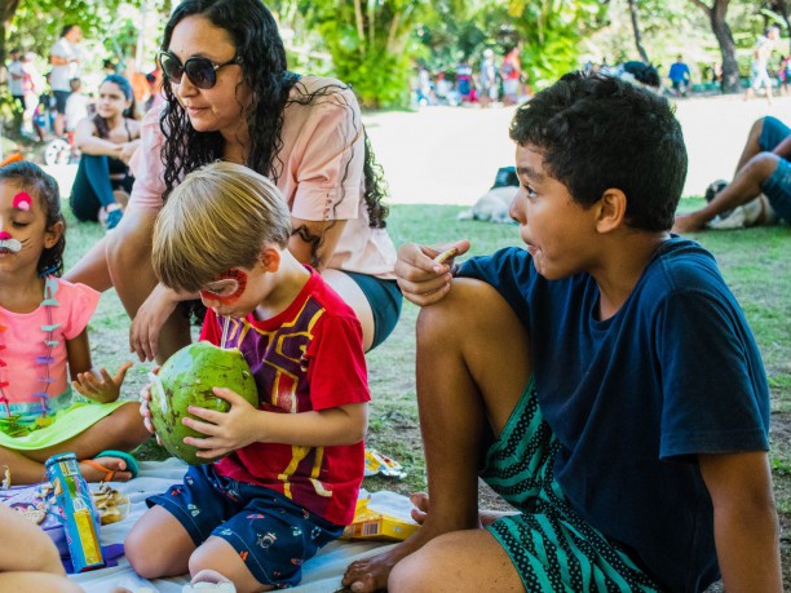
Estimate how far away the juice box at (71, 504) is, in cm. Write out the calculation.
Opposite edges: (61, 454), (93, 569)
Actual span ≈ 33.6 cm
Apparent span = √((93 − 61)² + (569 − 454)²) = 119 px
Focal length ≈ 970 px
Depth = focal length × actual span ÷ apparent span = 970 × 33.6 ÷ 119 = 273.9 cm
